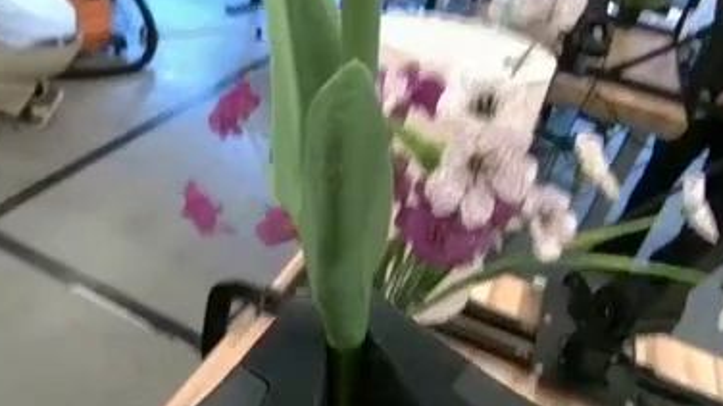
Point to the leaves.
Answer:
(343, 185)

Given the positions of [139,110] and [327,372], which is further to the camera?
[139,110]

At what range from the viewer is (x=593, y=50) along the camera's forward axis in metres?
1.96

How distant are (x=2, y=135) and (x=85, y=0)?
3.749 feet

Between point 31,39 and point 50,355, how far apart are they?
151.6 centimetres

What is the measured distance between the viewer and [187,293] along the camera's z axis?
6.676 ft

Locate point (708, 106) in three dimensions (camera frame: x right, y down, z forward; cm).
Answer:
(99.1, -27.7, 192.3)

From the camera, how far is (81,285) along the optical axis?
6.370ft

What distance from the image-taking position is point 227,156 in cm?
287.6

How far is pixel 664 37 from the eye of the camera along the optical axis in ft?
7.55

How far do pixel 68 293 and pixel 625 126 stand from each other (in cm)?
179.7

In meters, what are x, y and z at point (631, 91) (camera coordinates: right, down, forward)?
(0.816, -0.341, 2.014)

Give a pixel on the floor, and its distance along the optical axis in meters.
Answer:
(99, 135), 2.758 meters

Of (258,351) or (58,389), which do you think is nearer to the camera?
(258,351)

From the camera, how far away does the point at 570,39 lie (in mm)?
1992

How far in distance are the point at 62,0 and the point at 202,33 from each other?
161.4cm

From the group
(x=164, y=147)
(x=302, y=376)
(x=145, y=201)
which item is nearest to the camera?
(x=302, y=376)

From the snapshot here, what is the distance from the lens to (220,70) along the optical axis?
3.71 m

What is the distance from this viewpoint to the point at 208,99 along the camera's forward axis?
3333 mm
